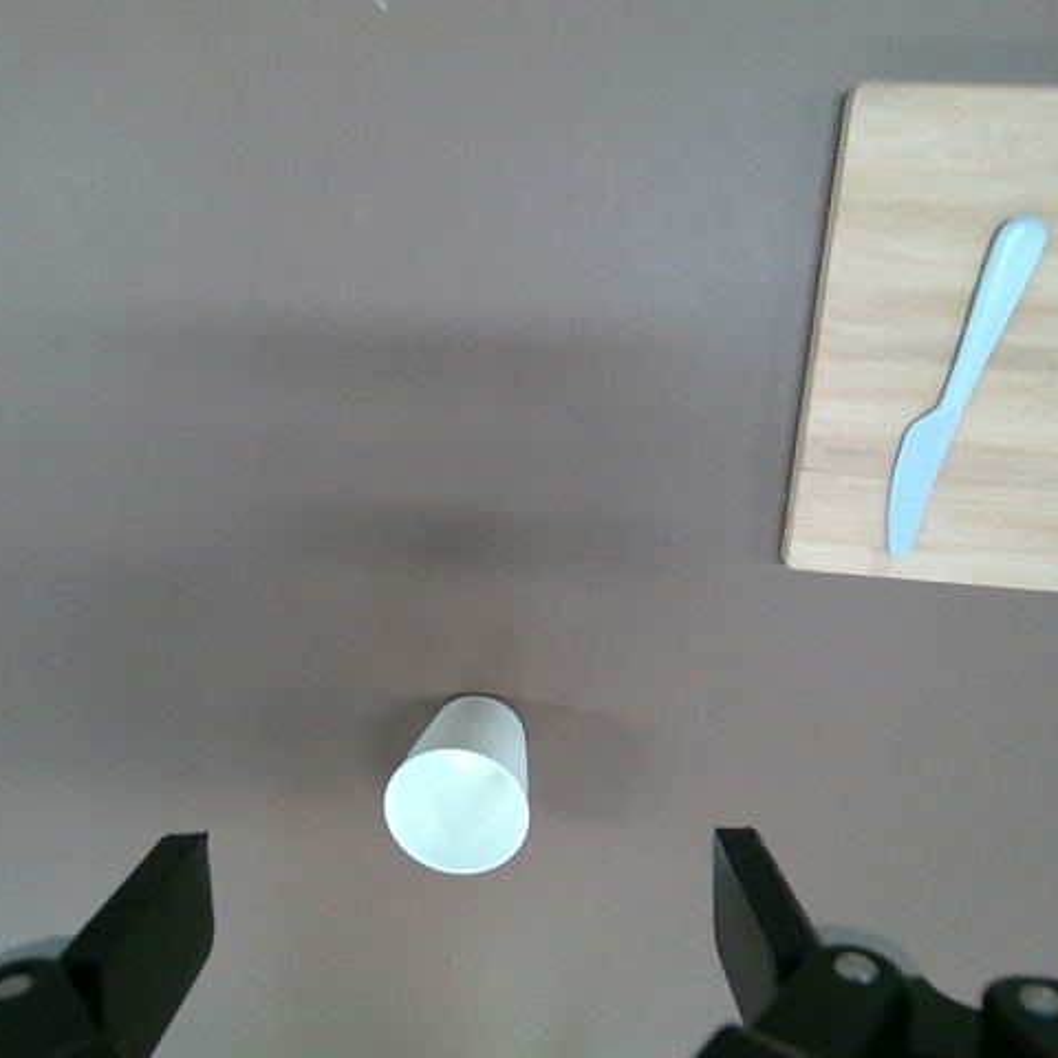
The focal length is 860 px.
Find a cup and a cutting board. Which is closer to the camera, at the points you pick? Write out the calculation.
Cup: at (457, 799), depth ≈ 45.0 cm
Cutting board: at (942, 164), depth ≈ 40.2 cm
Compare the depths: 40.2 < 45.0
Answer: cutting board
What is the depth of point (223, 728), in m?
0.538
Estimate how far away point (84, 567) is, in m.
0.517
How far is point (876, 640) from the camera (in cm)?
47.9
